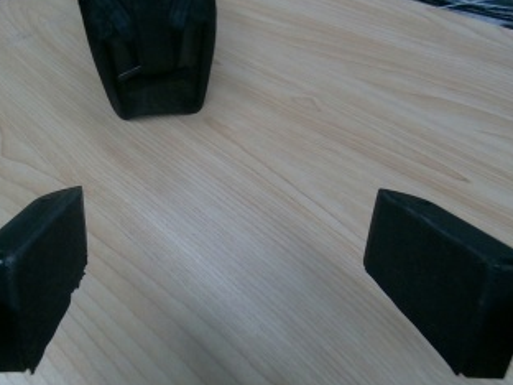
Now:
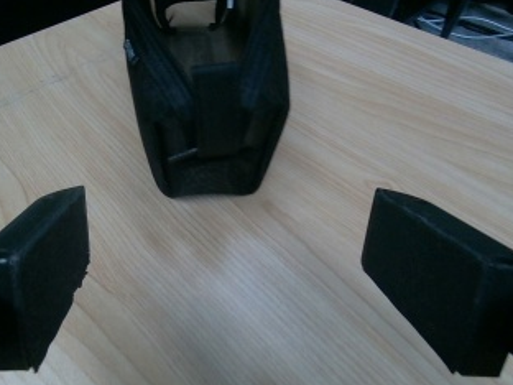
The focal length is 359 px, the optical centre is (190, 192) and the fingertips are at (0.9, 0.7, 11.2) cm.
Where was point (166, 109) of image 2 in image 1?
[111, 31]
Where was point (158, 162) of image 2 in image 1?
[111, 83]
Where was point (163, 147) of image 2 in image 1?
[113, 66]
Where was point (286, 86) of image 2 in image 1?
[210, 8]
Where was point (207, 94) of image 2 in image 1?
[142, 15]
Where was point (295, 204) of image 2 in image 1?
[232, 118]
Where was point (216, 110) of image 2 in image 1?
[151, 27]
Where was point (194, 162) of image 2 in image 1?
[141, 80]
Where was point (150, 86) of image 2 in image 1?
[97, 15]
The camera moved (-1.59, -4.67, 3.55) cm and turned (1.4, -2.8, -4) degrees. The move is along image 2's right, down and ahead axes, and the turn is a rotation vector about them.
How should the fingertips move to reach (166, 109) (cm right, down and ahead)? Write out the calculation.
Match in image 1: (111, 31)
Lens distortion: small
Corrected for the turn = (111, 31) rotated by (-1.4, 2.8, 4) degrees = (141, 38)
Disparity in y = 38 − 109 = -71 px
Pixels from centre = 38 − 192 = -154 px
Depth = (focal length × move down − pixels from centre × move ahead) ÷ disparity = (359 × (-4.67) − (-154) × 3.55) ÷ (-71) = (-1676.53 − (-546.7)) ÷ (-71) = -1129.83 ÷ (-71) = 15.9 cm
Right of the camera = (x − centre x) × depth ÷ focal length = (166 − 190) × 15.9 ÷ 359 = -1.1 cm
Down from the camera = (y − centre y) × depth ÷ focal length = (109 − 192) × 15.9 ÷ 359 = -3.7 cm
From the fingertips = (right, down, depth) − fingertips = (-1.1, -3.7, 15.9) − (0.9, 0.7, 11.2) = (-2.0, -4.4, 4.7) cm
Is that point where the fingertips would close? no
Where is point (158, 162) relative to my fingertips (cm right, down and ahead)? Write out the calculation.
Match in image 1: (111, 83)
Lens distortion: small
Corrected for the turn = (111, 83) rotated by (-1.4, 2.8, 4) degrees = (137, 89)
Disparity in y = 89 − 162 = -73 px
Pixels from centre = 89 − 192 = -103 px
Depth = (focal length × move down − pixels from centre × move ahead) ÷ disparity = (359 × (-4.67) − (-103) × 3.55) ÷ (-73) = (-1676.53 − (-365.65)) ÷ (-73) = -1310.88 ÷ (-73) = 18.0 cm
Right of the camera = (x − centre x) × depth ÷ focal length = (158 − 190) × 18.0 ÷ 359 = -1.6 cm
Down from the camera = (y − centre y) × depth ÷ focal length = (162 − 192) × 18.0 ÷ 359 = -1.5 cm
From the fingertips = (right, down, depth) − fingertips = (-1.6, -1.5, 18.0) − (0.9, 0.7, 11.2) = (-2.5, -2.2, 6.8) cm
Is that point where the fingertips would close? no
